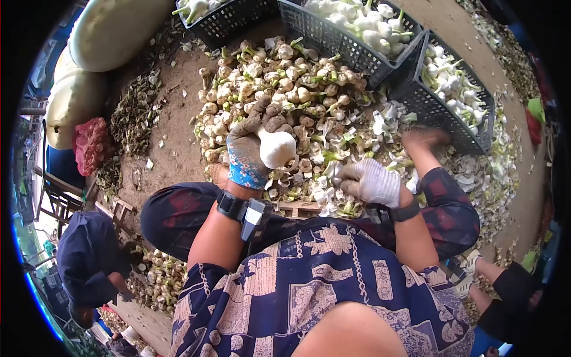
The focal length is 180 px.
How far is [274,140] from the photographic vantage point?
0.805ft

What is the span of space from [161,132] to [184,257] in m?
0.674

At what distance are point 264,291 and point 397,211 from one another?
25.3cm

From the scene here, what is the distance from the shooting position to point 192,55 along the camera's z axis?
0.610 m

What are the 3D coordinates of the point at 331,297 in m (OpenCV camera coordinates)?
(0.052, 0.138, 0.180)

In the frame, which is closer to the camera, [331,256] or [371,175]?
[331,256]

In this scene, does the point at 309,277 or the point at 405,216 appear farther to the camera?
the point at 405,216

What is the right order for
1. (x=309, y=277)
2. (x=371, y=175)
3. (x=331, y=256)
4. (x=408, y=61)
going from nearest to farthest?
1. (x=309, y=277)
2. (x=331, y=256)
3. (x=371, y=175)
4. (x=408, y=61)

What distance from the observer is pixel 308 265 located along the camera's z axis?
23.5 centimetres

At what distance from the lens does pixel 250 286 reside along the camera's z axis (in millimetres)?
206

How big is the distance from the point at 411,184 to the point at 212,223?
64.7cm

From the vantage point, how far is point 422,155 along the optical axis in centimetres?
50.3

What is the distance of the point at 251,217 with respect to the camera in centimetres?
26.6

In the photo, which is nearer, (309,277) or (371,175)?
(309,277)

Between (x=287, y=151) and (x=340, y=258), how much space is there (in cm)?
18.1

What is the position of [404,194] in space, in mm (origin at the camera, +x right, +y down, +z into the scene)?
(199, 23, 269)

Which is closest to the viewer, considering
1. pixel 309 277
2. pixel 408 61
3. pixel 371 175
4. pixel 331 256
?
pixel 309 277

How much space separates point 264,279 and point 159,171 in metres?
0.796

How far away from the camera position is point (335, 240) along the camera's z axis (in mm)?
284

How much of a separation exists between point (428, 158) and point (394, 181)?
37.4 centimetres

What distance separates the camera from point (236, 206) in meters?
0.278

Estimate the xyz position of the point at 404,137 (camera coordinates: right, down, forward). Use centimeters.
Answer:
(43.0, -15.8, 56.4)

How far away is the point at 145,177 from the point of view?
0.734 meters
